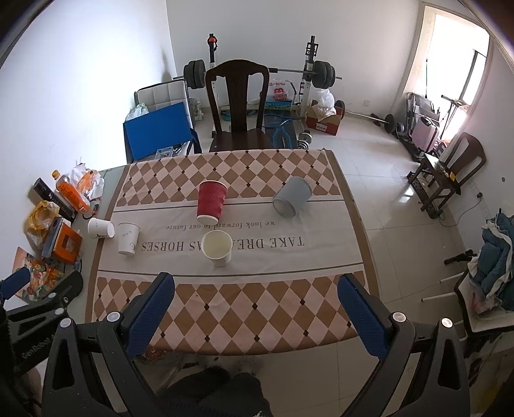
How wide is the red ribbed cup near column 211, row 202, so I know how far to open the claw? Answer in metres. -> Somewhere near 0.08 metres.
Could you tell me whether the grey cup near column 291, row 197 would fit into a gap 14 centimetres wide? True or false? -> true
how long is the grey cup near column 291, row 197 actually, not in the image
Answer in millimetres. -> It's 129 millimetres long.
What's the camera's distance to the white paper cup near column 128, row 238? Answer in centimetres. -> It's about 49 centimetres away.
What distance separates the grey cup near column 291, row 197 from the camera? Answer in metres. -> About 0.54 metres.
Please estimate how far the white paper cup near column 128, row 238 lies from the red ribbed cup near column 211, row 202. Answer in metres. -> About 0.28 metres apart.
